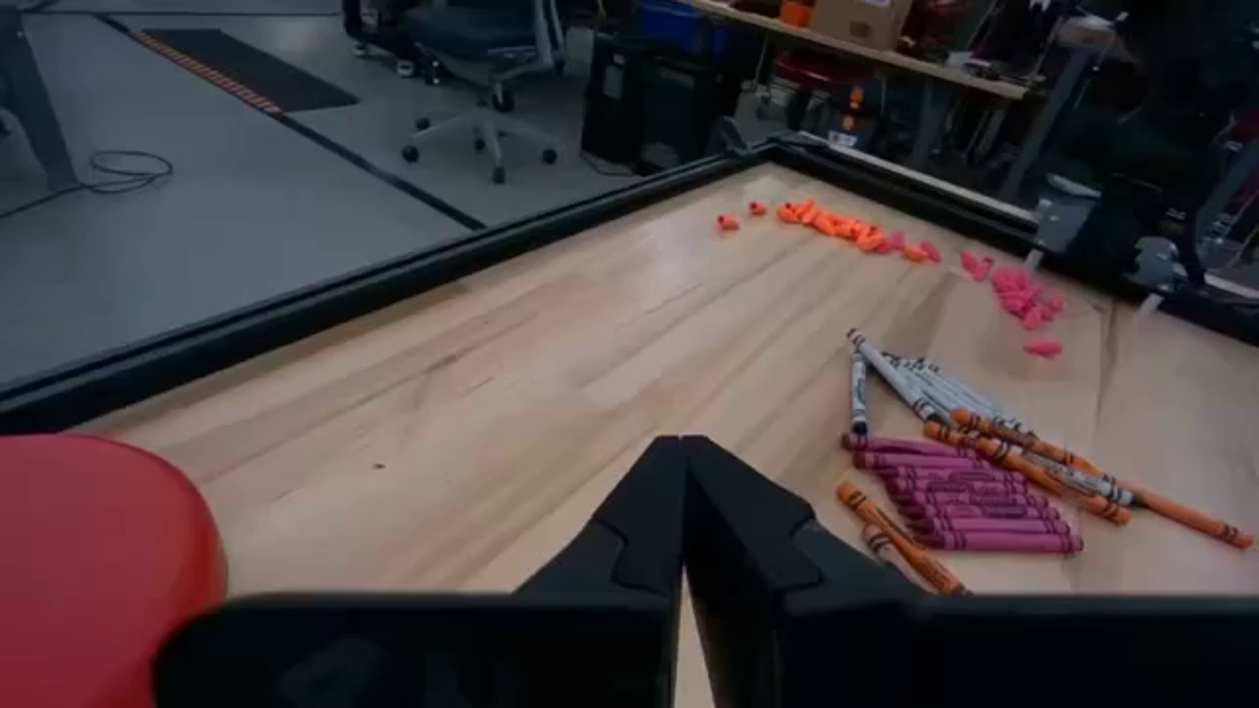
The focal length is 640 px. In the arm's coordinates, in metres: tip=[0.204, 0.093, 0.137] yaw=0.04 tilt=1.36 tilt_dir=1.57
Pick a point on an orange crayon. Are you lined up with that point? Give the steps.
Orange crayon: pixel (986, 445)
Going straight down, the gripper lands: below the image
Error right in the image: about 0.219 m
Error up in the image: about 0.200 m
Image right, in the arm's axes = (cos(yaw), sin(yaw)) = (cos(0.04), sin(0.04)) = (0.999, 0.040)
Image up, in the arm's axes = (-sin(yaw), cos(yaw)) = (-0.040, 0.999)
Move = error right * image right + error up * image up = 0.219 * (0.999, 0.040) + 0.200 * (-0.040, 0.999) = (0.211, 0.209) m
New position = tip + move = (0.204, 0.093) + (0.211, 0.209) = (0.415, 0.302) m
Length of the move = sqrt(0.211^2 + 0.209^2) = 0.297 m
Lined up (within 0.02 m)? 0.297 >= 0.02, so no
